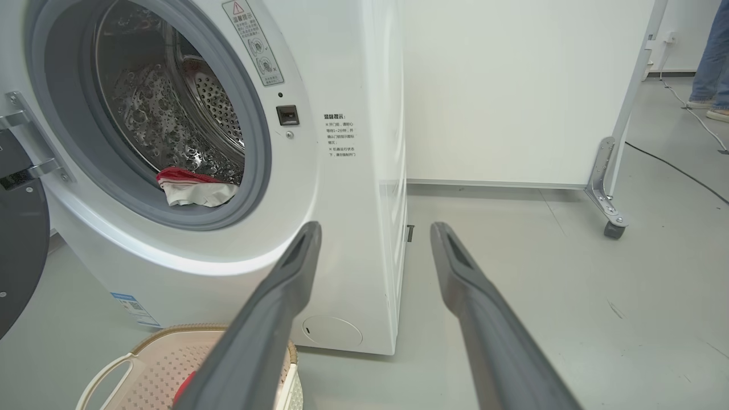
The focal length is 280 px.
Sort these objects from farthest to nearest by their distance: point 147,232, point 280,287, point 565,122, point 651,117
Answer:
1. point 651,117
2. point 565,122
3. point 147,232
4. point 280,287

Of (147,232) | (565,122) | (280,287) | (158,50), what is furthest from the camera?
(565,122)

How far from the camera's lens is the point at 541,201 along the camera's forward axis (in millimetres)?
876

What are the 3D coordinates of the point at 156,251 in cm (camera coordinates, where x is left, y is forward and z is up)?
(33.7, 45.2, -7.8)

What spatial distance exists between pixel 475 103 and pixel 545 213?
399mm

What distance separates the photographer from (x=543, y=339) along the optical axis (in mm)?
517

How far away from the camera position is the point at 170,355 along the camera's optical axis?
458 millimetres

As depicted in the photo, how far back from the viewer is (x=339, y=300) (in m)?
0.423

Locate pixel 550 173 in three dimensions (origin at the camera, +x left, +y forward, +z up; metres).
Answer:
(-0.558, 0.812, 0.088)

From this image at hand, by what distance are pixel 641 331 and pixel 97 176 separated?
965mm

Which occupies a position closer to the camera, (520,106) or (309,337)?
(309,337)

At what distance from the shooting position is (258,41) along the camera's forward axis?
0.255 m

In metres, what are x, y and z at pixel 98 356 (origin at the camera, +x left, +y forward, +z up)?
(0.565, 0.569, -0.329)

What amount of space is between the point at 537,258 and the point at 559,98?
16.08 inches

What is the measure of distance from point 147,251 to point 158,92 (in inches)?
14.10

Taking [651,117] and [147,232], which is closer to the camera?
[147,232]

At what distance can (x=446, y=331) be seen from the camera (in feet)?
1.804

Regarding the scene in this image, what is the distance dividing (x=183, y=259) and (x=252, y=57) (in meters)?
0.353

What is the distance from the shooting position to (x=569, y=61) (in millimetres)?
641

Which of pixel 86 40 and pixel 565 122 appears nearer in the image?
pixel 86 40

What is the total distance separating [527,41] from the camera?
63.6 centimetres

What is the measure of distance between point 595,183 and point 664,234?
0.689 ft

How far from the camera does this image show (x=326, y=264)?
383mm
